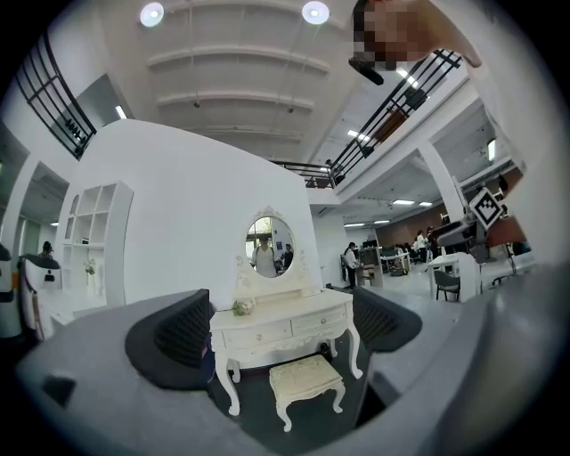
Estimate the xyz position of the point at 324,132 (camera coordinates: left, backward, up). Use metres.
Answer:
(-1.382, -4.097, 3.284)

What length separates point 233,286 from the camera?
3.391 ft

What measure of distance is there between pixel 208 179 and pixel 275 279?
3.867 feet

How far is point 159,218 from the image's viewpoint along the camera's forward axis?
1002mm

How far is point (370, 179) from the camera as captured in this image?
255.9 cm

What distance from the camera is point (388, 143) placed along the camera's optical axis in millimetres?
1928

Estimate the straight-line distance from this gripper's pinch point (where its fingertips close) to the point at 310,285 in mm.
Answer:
1103

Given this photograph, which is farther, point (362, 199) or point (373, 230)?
point (373, 230)

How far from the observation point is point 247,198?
4.182 feet

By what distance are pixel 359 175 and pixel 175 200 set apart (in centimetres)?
340.0

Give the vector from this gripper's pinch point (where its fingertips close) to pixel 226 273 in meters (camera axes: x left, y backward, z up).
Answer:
(0.507, -0.940, -0.362)

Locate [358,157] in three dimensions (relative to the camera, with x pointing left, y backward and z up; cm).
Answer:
(-204.6, -326.5, 190.6)

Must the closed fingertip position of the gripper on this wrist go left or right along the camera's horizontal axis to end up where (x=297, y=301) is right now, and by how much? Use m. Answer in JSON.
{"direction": "right", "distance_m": 0.088}

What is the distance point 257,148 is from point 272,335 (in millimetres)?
6687

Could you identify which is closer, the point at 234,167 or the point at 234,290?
the point at 234,290

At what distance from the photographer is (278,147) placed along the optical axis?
5805 millimetres

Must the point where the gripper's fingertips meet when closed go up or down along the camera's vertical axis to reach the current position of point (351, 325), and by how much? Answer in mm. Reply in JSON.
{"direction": "down", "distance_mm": 669}

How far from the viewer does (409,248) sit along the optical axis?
5010 mm

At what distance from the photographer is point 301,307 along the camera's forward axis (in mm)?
811

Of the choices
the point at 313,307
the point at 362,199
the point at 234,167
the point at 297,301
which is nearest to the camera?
the point at 313,307

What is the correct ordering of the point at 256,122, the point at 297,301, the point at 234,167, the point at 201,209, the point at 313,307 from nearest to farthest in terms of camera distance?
the point at 313,307
the point at 297,301
the point at 201,209
the point at 234,167
the point at 256,122

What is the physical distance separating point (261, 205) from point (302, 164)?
3.118 metres

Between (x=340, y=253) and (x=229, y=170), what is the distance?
4.444 metres

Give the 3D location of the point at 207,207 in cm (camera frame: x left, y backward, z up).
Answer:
(72.6, -115.2, 16.9)

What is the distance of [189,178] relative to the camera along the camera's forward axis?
1.176m

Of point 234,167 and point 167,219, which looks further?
point 234,167

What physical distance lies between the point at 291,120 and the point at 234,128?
2286 mm
